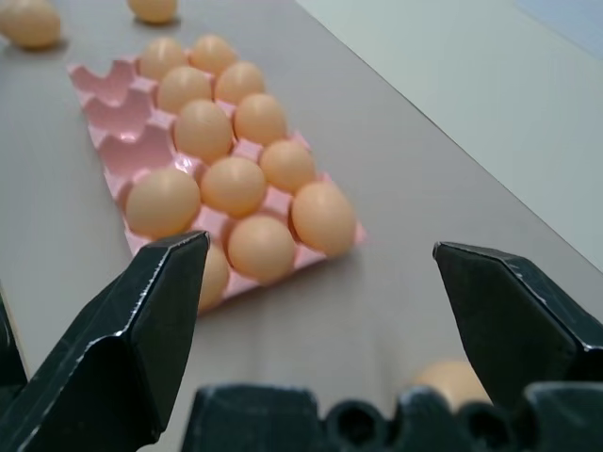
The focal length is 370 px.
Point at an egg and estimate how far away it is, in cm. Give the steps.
Position in the image: (162, 202)
Endpoints: (126, 211), (199, 193)
Size in the image = √((199 - 126)² + (211 - 193)²) = 75 px
Real size ≈ 4.4 cm
Depth = focal length · real size / size in the image = 370 · 4.4 / 75 = 21.7 cm
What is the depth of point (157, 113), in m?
0.268
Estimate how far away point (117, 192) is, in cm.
22.3
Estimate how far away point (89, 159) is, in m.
0.283
